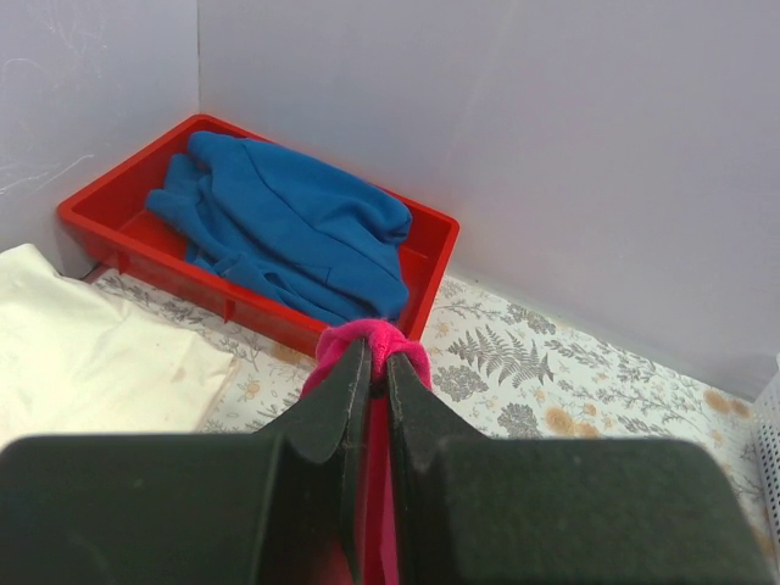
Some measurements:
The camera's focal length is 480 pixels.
If the red rectangular plastic tray at (x=110, y=204) were picked up and set down at the white perforated plastic basket at (x=768, y=405), it would have traveled across the image to the right.
Carrying the bundled blue t-shirt at (x=274, y=219) to the white perforated plastic basket at (x=768, y=405) means a horizontal move to the right in the frame.
The way the red rectangular plastic tray at (x=110, y=204) must go, vertically in the frame, to land at the white perforated plastic basket at (x=768, y=405) is down.
Vertical direction of the bundled blue t-shirt at (x=274, y=219) from the white perforated plastic basket at (x=768, y=405) in the frame: up
